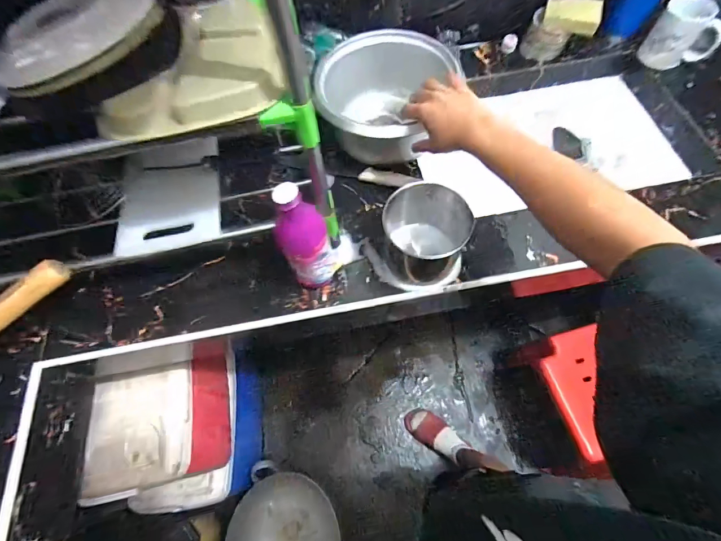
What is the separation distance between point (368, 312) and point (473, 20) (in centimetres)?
103.3

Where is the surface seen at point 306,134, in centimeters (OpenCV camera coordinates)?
(-5.9, -14.8, 38.7)

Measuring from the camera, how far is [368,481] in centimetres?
127.3

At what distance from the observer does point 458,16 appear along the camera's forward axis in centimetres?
72.6

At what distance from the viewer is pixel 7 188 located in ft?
1.936

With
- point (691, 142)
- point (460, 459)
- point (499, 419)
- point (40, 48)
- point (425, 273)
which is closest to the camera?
point (40, 48)

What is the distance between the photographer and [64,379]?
0.587 meters

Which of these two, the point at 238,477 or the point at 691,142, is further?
the point at 238,477

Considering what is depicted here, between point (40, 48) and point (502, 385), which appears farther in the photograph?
point (502, 385)

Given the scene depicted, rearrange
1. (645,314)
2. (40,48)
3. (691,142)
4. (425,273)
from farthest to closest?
(691,142), (425,273), (40,48), (645,314)

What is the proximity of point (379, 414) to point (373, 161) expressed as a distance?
1.026 metres

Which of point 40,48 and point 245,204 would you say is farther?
point 245,204

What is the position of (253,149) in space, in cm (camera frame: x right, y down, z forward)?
(-20.1, -22.5, 66.5)

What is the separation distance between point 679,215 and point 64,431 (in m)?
1.081

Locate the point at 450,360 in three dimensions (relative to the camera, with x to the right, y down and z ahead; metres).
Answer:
(0.353, 0.354, 1.402)

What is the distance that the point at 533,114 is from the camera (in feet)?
2.642

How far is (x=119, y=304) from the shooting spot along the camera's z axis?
59.4 centimetres

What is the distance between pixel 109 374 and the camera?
687mm

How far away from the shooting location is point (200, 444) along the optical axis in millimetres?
798

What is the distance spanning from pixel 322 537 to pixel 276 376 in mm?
553

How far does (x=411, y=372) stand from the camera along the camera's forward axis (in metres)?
1.404

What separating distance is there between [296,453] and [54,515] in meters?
0.872

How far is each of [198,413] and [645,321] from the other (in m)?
0.839
